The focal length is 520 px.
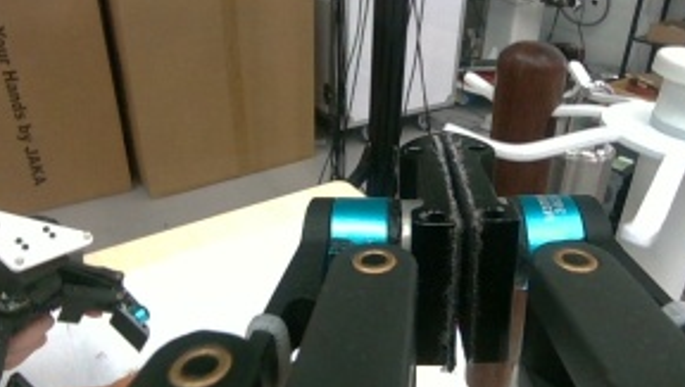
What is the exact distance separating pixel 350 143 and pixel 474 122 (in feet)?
2.603

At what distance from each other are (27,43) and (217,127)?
710 millimetres

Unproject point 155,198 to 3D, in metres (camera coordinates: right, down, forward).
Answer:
(-0.759, 0.016, 2.194)

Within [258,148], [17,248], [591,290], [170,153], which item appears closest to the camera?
[591,290]

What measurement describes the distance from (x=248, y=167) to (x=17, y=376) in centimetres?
200.0

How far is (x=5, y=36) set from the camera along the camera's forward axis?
176.7 cm

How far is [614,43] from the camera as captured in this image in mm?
3209

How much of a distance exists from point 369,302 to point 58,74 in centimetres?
214.1

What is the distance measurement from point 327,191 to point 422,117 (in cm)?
203.0

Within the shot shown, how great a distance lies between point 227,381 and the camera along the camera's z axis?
0.180 ft

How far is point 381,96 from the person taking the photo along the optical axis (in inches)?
64.89

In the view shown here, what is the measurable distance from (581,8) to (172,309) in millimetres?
3135

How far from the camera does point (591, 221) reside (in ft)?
0.268

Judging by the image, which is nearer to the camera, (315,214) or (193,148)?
(315,214)

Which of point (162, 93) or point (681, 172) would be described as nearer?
point (681, 172)

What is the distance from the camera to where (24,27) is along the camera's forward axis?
178.1 cm

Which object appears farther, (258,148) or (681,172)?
(258,148)

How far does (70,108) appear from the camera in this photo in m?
1.971

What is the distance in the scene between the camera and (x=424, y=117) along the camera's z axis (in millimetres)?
2862

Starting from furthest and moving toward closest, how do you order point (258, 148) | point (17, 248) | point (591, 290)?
point (258, 148)
point (17, 248)
point (591, 290)

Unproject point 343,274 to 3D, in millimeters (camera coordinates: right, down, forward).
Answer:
(0, 10, 68)

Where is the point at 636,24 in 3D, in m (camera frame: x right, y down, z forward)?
(1.830, -1.049, 2.998)

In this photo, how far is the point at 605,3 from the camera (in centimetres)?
315.2
